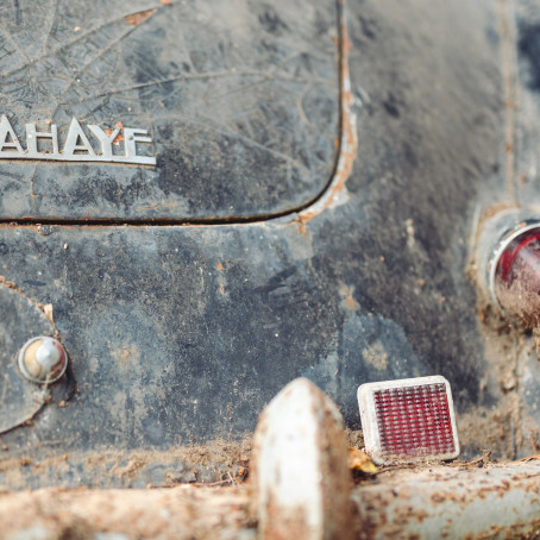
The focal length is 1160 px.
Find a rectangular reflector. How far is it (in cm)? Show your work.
Pixel: (408, 420)
Edge pixels: (360, 410), (457, 429)
Size in the image = sqrt((457 - 360)^2 + (429 - 410)^2) = 99 px
True size: about 6.8 cm
Distance from the camera = focal length * true size / size in the image = 1160 * 6.8 / 99 = 79.7 cm
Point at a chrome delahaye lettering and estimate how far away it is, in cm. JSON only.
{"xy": [12, 146], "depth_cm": 79.7}
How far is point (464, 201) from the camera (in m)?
0.928
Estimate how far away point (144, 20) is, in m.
0.855
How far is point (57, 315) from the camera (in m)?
0.778
